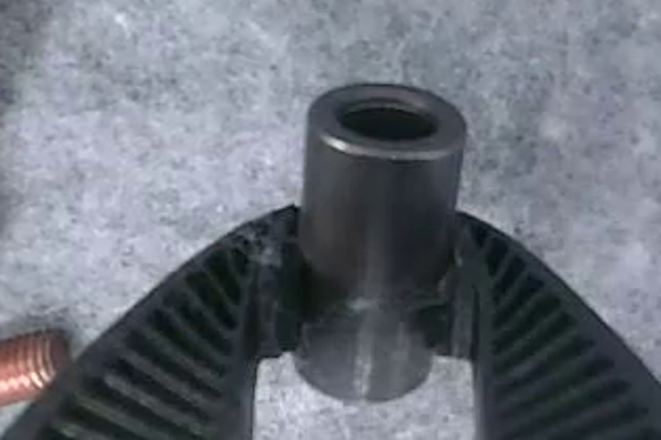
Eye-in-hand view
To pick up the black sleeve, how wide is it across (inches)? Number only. 0.7
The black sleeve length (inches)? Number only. 1.5
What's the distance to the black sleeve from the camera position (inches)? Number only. 4.2
